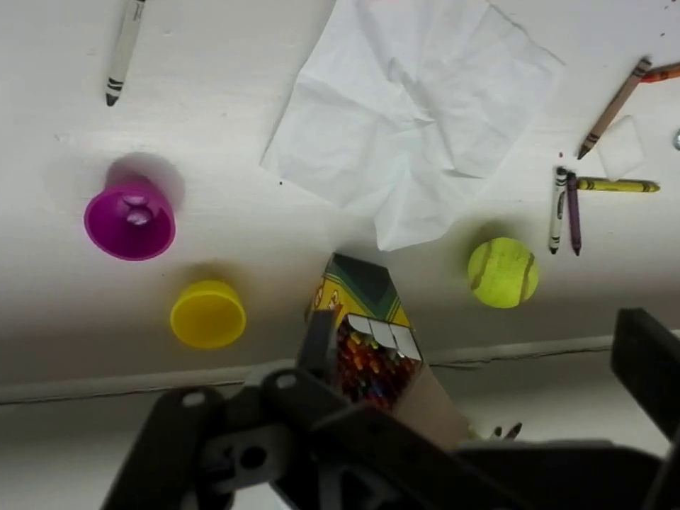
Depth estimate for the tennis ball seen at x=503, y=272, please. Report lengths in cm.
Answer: 42.4 cm.
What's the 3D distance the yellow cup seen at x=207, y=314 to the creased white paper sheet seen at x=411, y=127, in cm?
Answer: 22.2 cm.
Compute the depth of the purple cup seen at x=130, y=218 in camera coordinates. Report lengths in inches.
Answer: 15.8 in.
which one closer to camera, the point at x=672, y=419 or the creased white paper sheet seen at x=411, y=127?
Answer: The point at x=672, y=419.
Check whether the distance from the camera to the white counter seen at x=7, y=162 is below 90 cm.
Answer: Yes.
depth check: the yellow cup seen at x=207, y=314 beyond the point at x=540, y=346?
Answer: No.
